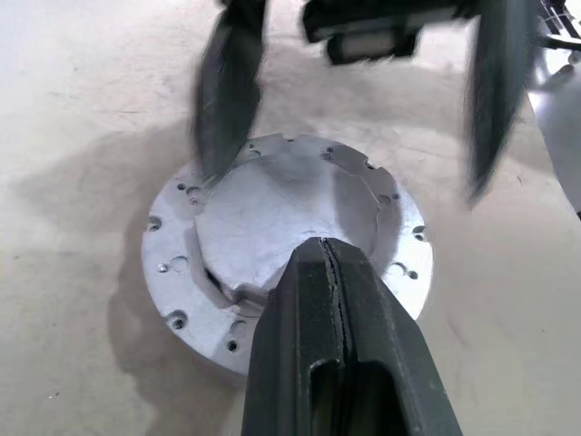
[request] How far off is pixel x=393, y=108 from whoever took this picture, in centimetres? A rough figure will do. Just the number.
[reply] 21
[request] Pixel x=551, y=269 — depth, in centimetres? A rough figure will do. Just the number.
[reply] 15
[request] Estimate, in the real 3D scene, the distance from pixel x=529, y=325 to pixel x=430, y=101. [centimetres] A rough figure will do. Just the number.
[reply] 14
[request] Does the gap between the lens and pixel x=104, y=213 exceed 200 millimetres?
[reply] nope
